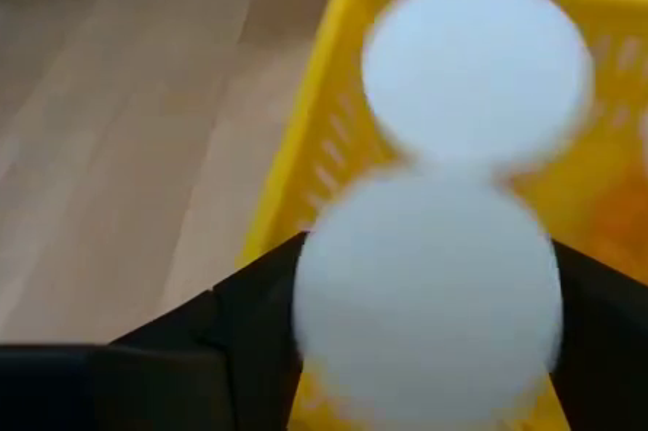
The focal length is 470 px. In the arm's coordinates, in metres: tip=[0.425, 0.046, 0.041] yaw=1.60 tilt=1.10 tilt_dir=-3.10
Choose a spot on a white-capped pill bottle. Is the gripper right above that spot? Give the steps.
White-capped pill bottle: pixel (425, 293)
Spot straight below the gripper: (422, 255)
Error right in the image ≈ -0.002 m
Error up in the image ≈ -0.022 m
Image right, in the arm's axes = (cos(yaw), sin(yaw)) = (cos(1.60), sin(1.60)) = (-0.029, 1.000)
Image up, in the arm's axes = (-sin(yaw), cos(yaw)) = (-1.000, -0.029)
Move = error right × image right + error up × image up = -0.002 × (-0.029, 1.000) + (-0.022) × (-1.000, -0.029) = (0.022, -0.001) m
New position = tip + move = (0.425, 0.046) + (0.022, -0.001) = (0.447, 0.045) m
Distance to move = √(0.022² + (-0.001)²) = 0.022 m
Lined up (within 0.02 m)? 0.022 ≥ 0.02, so no
